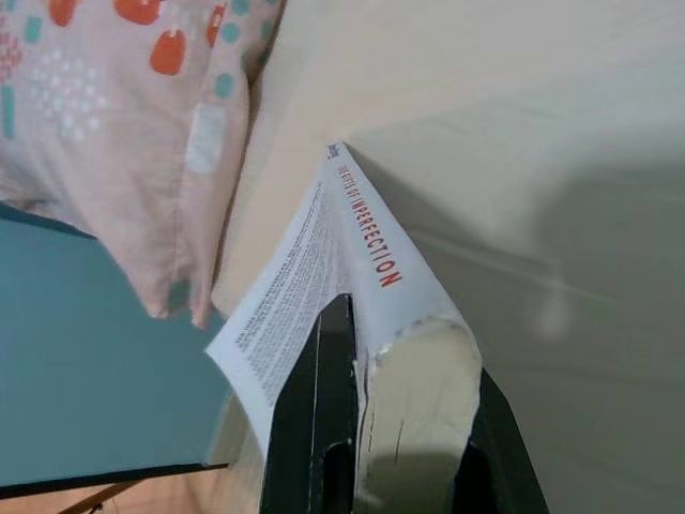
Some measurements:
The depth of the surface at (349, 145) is 25 centimetres.
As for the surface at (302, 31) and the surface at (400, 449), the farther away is the surface at (302, 31).
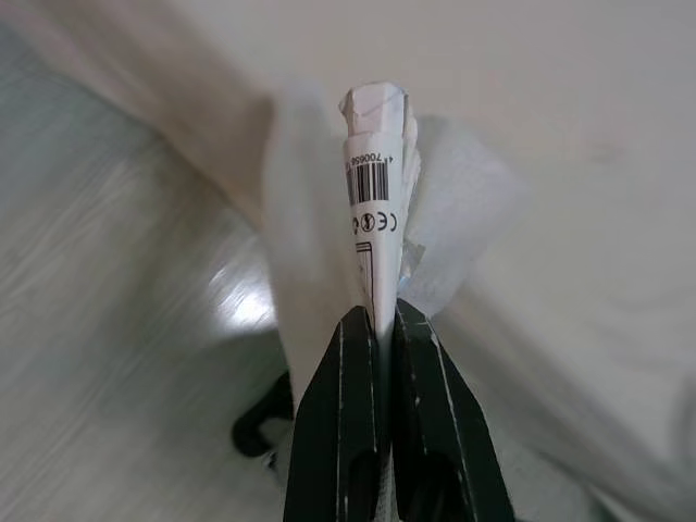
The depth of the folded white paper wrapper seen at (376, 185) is 10 centimetres.
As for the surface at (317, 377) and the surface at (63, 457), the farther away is the surface at (63, 457).
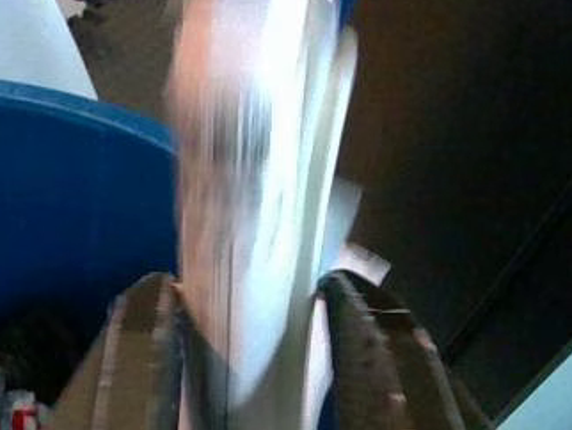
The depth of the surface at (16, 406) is 28 centimetres.
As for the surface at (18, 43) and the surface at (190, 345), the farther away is the surface at (18, 43).
